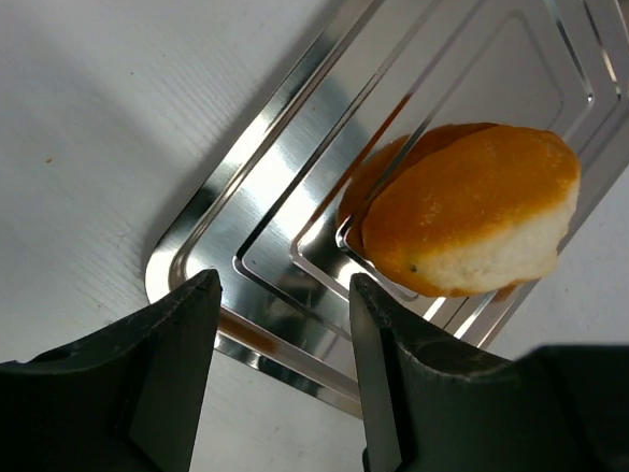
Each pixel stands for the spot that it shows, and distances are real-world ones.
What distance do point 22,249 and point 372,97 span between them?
0.615 feet

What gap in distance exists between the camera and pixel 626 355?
0.04 meters

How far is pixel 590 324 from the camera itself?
0.42m

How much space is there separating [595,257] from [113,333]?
1.375ft

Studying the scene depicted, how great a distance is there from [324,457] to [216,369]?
0.13 m

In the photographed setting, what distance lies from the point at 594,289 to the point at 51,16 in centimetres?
46.1

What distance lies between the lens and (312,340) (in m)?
0.27

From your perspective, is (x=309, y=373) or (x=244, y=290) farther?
(x=309, y=373)

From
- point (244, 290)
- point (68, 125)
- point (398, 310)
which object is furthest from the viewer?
point (244, 290)

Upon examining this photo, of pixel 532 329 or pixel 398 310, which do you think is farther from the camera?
pixel 532 329

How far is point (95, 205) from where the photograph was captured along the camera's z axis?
0.611 feet

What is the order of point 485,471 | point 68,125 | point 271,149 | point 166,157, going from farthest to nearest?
point 271,149 > point 166,157 > point 68,125 > point 485,471

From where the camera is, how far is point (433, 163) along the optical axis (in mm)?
234

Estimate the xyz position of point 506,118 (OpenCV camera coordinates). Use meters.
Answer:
(0.128, -0.078, 0.283)

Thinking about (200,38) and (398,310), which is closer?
(398,310)

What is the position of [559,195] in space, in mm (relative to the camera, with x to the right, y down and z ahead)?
(127, -21, 223)

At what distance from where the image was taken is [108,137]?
180 millimetres

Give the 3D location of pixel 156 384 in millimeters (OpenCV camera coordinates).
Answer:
(-32, 30, 83)

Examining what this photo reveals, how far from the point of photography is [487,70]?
26.3cm

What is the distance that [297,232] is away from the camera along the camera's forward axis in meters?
0.24

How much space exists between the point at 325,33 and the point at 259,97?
1.74 inches

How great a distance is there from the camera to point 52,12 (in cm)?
15.7

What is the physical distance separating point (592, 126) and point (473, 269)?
18.2 cm
